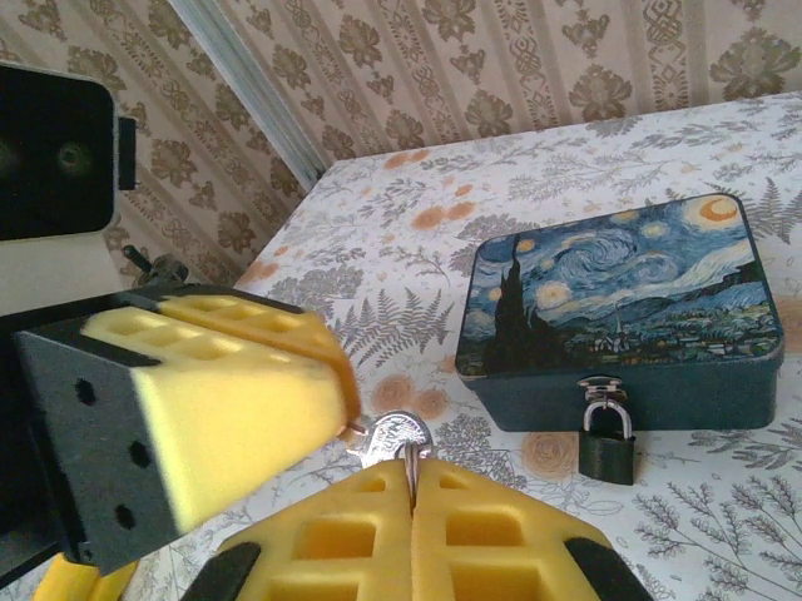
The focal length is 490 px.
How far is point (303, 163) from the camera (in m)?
0.856
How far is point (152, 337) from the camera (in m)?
0.111
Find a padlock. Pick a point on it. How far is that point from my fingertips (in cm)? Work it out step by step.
Where the fingertips would meet: at (410, 486), depth ≈ 9.3 cm
Padlock: at (605, 451), depth ≈ 28.4 cm
Ahead = object depth - fingertip depth = 28.4 - 9.3 = 19.1 cm
Right of the fingertips ≈ 11.6 cm
Down from the fingertips ≈ 5.3 cm
Total distance = √(ahead² + right² + down²) = √(19.1² + 11.6² + 5.3²) = 23.0 cm
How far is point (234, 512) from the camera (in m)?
0.416
